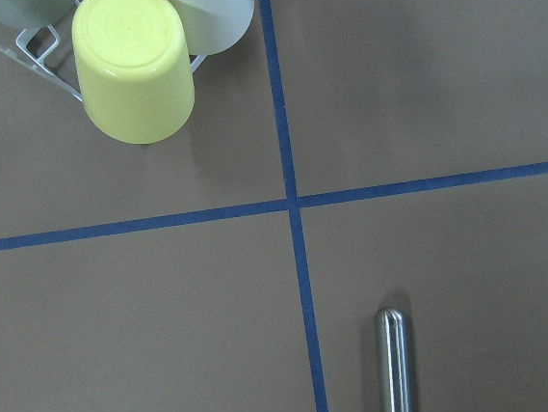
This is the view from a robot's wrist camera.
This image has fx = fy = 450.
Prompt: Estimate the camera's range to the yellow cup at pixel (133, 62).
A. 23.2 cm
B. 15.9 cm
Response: A. 23.2 cm

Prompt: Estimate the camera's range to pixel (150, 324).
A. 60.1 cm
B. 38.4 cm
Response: B. 38.4 cm

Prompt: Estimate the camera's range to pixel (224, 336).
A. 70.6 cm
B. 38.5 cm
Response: B. 38.5 cm

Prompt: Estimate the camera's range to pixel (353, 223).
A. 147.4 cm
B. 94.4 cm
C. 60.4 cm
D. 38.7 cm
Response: D. 38.7 cm

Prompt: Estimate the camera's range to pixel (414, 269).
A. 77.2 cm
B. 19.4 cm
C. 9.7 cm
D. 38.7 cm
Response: D. 38.7 cm

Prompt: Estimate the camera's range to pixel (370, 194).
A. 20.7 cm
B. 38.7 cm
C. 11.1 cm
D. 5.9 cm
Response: B. 38.7 cm

